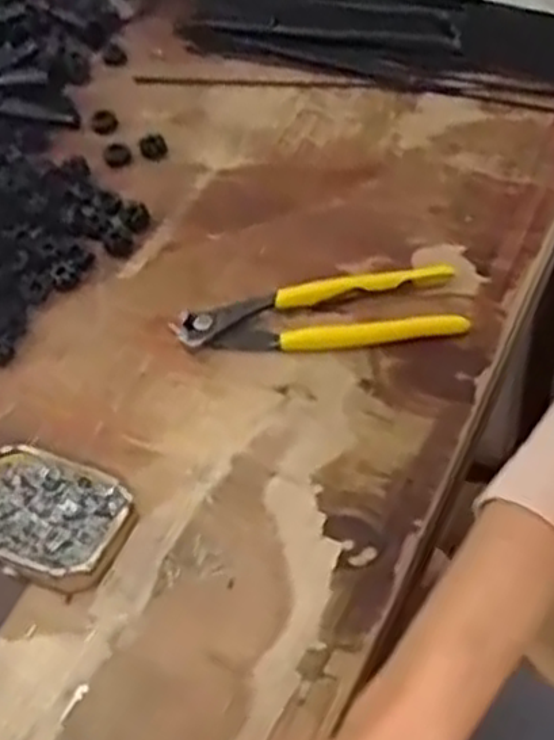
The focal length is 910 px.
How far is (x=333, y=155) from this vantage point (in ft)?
2.07

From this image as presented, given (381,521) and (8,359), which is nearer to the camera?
(381,521)

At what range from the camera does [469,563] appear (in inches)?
13.96

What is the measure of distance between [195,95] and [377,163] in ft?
0.51

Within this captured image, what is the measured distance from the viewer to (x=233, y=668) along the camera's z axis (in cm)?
41.5

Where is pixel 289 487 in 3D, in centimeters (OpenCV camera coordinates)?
(0.6, 6.2, 47.5)

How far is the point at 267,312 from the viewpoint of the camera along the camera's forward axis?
545mm

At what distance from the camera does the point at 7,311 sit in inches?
21.90

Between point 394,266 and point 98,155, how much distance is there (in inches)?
9.32

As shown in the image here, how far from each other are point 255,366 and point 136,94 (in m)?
0.29

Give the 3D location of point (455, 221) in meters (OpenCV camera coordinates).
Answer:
(0.114, -0.094, 0.580)

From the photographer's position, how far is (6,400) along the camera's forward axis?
0.53 metres

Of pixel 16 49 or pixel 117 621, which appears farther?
pixel 16 49

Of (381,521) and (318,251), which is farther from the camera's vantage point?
(318,251)

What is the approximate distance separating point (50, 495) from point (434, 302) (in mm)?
243

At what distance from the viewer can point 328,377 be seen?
20.19 inches

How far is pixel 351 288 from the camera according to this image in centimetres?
53.6

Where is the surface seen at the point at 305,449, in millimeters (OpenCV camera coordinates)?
(15, 43, 486)

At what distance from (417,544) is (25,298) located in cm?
28.5

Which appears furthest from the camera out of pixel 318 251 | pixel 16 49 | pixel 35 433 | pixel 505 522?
pixel 16 49

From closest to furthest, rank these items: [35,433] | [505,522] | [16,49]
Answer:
1. [505,522]
2. [35,433]
3. [16,49]

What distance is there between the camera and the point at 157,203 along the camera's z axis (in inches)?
24.30

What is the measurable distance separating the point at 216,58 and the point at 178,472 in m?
0.38
